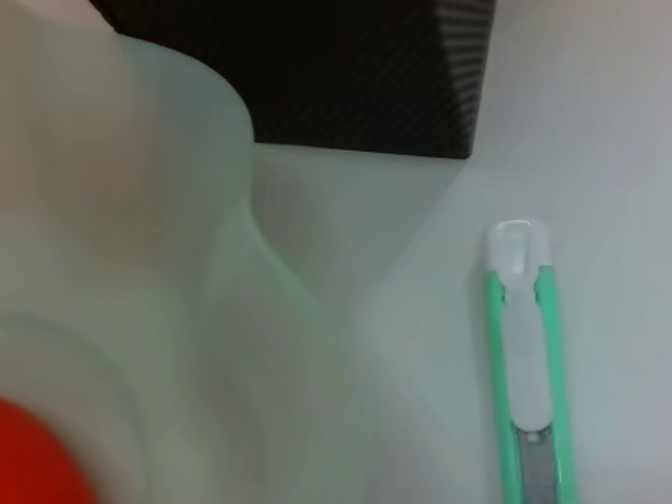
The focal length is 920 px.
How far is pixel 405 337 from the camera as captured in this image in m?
0.221

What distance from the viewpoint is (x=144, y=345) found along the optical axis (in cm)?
23.2

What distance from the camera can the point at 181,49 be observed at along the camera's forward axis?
0.199 metres

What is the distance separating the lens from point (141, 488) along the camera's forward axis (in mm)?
223

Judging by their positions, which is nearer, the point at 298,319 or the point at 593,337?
the point at 298,319

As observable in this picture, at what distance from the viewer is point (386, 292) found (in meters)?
0.226

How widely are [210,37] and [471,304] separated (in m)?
0.086

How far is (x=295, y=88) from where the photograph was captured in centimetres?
20.8

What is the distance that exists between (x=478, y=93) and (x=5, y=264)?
0.435 ft

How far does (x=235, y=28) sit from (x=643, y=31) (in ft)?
0.346

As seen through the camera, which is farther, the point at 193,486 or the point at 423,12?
the point at 193,486

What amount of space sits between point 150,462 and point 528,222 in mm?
108

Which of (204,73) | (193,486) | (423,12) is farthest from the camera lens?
(193,486)

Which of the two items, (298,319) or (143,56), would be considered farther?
(143,56)

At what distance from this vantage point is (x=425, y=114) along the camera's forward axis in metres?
0.210

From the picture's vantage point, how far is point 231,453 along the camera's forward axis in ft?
0.712

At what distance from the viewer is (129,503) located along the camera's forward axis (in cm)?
22.3

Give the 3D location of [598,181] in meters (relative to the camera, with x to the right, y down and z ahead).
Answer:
(0.062, -0.017, 0.221)

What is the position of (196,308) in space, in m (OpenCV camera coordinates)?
(-0.033, 0.013, 0.215)

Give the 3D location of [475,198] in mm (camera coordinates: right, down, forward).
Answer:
(34, -13, 227)

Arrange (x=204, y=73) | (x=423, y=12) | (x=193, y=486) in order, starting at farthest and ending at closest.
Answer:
(x=193, y=486), (x=204, y=73), (x=423, y=12)

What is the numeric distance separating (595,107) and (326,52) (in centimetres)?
7.5

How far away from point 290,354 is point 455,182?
7.5cm
